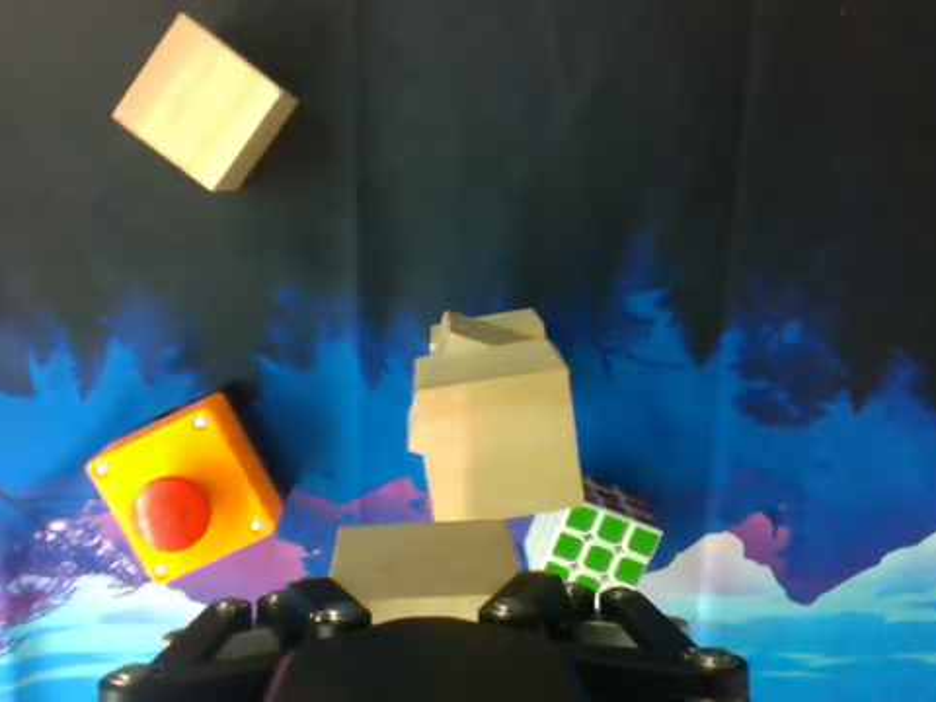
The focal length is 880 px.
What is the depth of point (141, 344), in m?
0.515
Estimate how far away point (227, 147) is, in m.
0.438
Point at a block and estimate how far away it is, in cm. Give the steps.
Pixel: (203, 108)
Endpoints: (166, 159), (241, 59)
Size in pixels = sqrt((241 - 166)**2 + (159 - 59)**2) = 125 px
Real size ~ 6.2 cm
Distance = focal length * real size / size in pixels = 880 * 6.2 / 125 = 43.6 cm
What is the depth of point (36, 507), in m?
0.533
